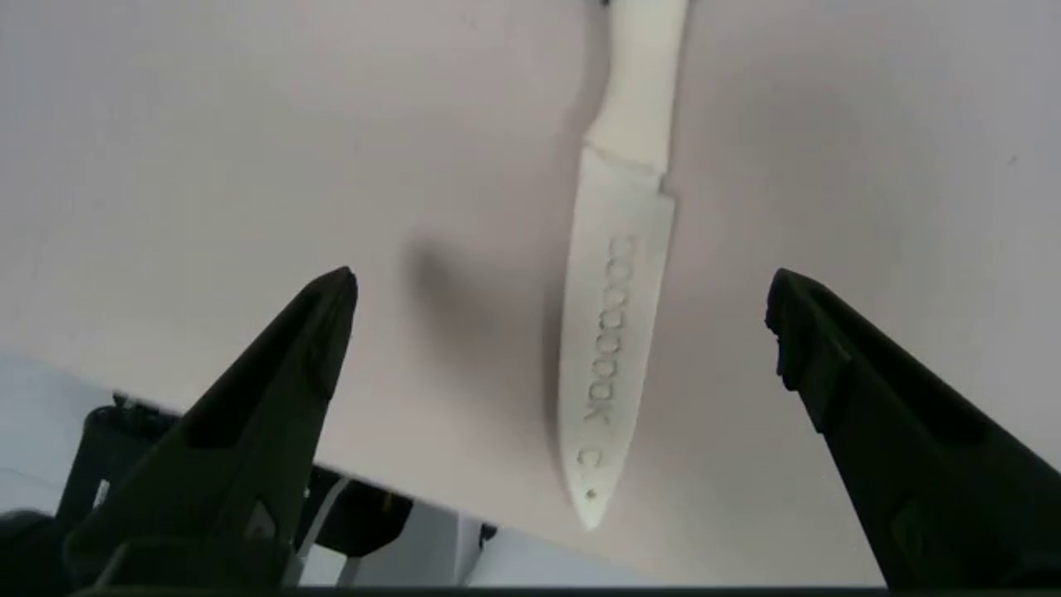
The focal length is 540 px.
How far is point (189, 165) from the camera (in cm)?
13.8
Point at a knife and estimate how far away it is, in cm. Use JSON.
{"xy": [624, 213], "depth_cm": 14.2}
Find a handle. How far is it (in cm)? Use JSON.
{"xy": [627, 133], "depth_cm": 13.7}
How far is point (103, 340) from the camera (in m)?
0.148
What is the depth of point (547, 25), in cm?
13.3
